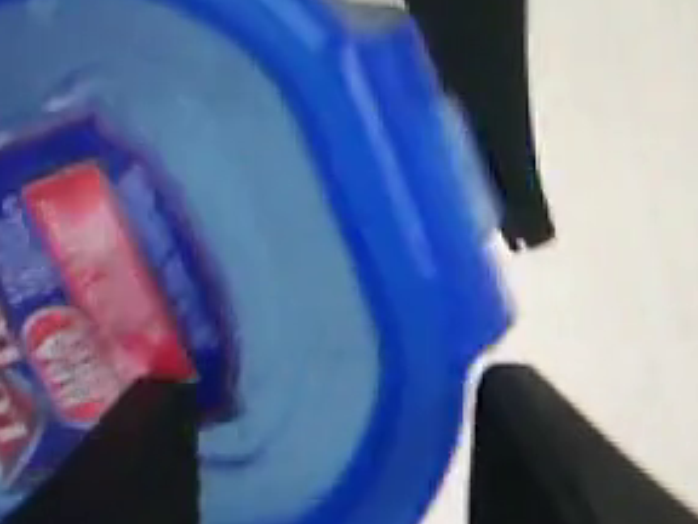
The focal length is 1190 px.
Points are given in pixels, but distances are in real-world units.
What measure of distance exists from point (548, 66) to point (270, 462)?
0.21 m

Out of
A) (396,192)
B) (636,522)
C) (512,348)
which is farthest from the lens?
(512,348)

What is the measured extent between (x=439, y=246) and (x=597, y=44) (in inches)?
8.43

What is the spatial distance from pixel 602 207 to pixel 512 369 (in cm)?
20.9

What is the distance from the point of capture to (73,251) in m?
0.12

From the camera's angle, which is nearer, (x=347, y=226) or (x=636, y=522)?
(x=636, y=522)

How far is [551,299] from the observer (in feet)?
1.04

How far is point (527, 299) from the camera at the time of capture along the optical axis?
31.6 centimetres

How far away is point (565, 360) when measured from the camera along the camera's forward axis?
12.56 inches

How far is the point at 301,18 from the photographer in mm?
112

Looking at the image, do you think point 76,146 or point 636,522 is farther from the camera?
point 76,146

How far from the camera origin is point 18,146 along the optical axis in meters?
0.12

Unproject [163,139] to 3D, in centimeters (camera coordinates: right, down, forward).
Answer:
(-1.8, -1.2, 11.7)

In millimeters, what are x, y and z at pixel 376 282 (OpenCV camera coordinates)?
(3, 2, 118)

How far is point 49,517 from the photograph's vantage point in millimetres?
87

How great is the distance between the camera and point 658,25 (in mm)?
320
